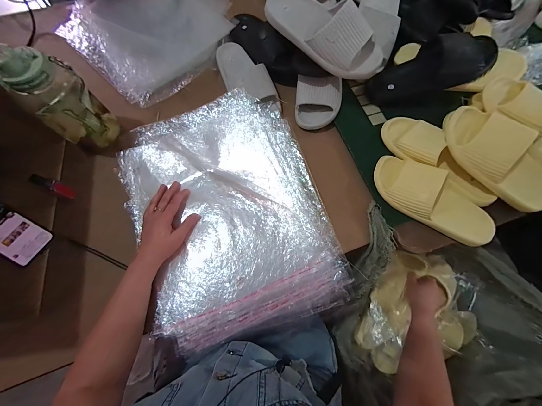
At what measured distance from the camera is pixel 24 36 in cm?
64.0

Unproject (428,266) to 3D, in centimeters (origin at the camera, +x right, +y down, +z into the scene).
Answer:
(40.8, 16.4, 60.3)

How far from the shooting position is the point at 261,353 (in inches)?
16.45

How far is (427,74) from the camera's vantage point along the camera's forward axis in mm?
540

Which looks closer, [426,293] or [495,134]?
[495,134]

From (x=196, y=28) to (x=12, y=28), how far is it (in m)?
0.504

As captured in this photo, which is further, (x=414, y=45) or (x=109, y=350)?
(x=414, y=45)

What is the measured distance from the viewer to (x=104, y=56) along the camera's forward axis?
0.611m

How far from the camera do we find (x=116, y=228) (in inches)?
22.13

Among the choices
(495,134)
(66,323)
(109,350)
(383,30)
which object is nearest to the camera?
(109,350)

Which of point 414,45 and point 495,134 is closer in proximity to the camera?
point 495,134

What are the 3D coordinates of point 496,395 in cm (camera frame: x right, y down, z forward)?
(51.9, 44.3, 53.7)

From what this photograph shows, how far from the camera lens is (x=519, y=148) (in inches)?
16.24

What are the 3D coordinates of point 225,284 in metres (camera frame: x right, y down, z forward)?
(-0.084, 0.152, 0.433)

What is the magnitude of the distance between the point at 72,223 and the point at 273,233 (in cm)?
43.0

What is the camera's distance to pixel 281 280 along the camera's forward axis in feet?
1.440

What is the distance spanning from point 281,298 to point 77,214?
467mm

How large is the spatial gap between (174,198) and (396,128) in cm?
50.9

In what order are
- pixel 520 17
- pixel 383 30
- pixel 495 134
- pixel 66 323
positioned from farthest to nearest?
pixel 520 17 > pixel 383 30 > pixel 66 323 > pixel 495 134

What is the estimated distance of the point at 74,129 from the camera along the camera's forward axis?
1.685 ft

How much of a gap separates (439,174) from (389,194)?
9.3cm

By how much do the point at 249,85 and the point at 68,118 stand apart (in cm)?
38.8

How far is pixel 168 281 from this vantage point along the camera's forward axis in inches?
17.26
